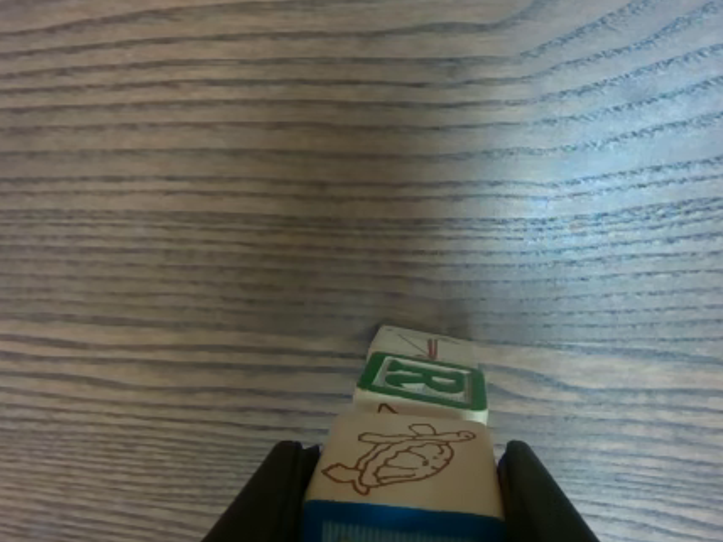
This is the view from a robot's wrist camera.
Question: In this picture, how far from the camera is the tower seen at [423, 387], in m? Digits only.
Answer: 0.128

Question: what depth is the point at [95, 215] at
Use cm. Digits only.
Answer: 19.1

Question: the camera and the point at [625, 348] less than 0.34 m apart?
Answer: yes

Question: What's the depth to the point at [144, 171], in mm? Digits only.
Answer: 185

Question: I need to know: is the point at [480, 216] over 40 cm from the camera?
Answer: no

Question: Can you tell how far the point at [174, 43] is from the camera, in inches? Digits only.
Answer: 7.0

